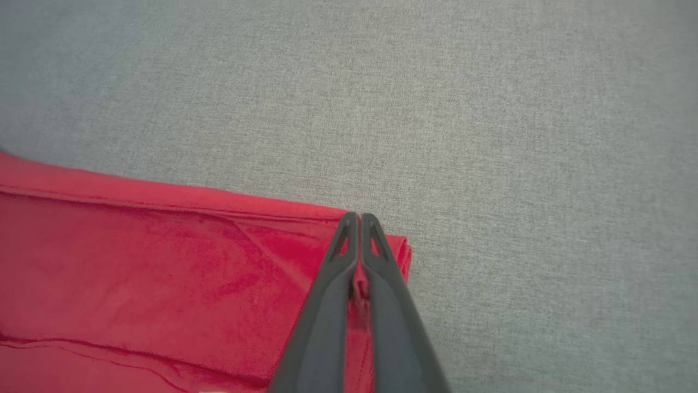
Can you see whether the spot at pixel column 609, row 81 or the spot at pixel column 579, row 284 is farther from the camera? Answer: the spot at pixel column 609, row 81
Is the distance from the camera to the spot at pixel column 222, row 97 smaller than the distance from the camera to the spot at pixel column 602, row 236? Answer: no
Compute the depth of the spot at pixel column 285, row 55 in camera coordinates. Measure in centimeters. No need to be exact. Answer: 19 cm
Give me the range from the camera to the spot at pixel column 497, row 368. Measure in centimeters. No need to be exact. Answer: 14 cm
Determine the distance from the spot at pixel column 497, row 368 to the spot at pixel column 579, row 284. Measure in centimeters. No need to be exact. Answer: 6 cm
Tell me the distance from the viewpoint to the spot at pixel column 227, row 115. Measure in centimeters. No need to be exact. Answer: 18 cm
